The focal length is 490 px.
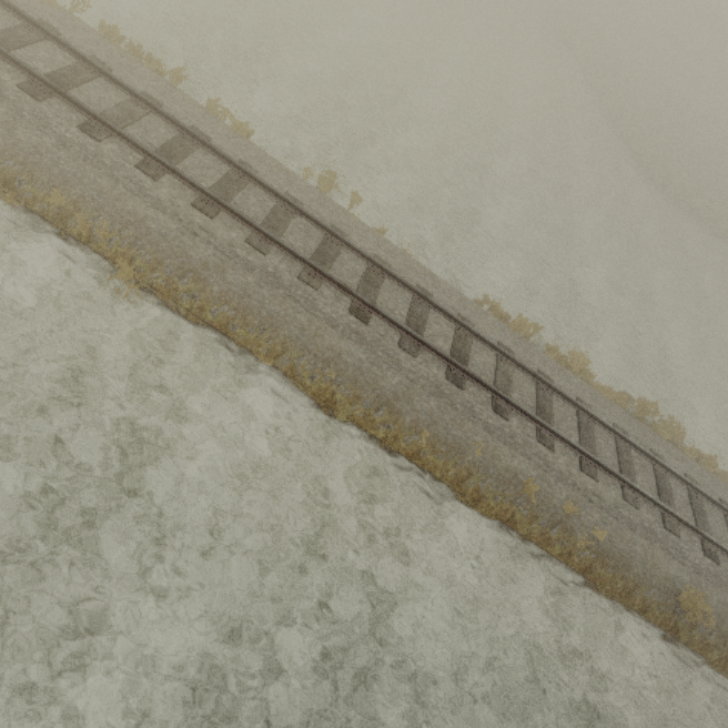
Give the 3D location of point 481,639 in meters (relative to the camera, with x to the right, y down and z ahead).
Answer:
(2.18, 5.24, 10.11)

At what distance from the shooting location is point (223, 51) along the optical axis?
52.8ft

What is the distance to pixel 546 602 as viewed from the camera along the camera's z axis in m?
11.5

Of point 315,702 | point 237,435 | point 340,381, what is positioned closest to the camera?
point 315,702

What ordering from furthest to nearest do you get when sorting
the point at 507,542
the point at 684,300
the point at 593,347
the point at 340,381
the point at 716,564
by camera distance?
the point at 684,300
the point at 593,347
the point at 716,564
the point at 507,542
the point at 340,381

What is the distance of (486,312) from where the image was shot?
14.9 meters

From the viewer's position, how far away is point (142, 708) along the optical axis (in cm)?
668

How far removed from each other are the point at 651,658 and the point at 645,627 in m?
0.61

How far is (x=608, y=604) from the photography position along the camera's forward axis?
12453 mm

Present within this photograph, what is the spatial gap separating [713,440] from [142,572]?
20.9m

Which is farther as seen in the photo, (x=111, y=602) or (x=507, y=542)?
(x=507, y=542)

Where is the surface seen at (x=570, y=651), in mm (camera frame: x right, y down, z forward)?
(4213, 5933, 11156)

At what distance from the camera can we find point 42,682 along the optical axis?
6.23m

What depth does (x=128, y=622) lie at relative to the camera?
7027mm

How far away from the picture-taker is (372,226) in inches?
602

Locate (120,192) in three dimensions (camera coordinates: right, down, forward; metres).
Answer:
(-5.11, -3.59, 9.60)

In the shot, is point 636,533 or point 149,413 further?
point 636,533

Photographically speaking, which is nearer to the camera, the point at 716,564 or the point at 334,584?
the point at 334,584

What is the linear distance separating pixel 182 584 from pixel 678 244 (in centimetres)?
3487

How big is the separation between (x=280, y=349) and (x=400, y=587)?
16.9ft
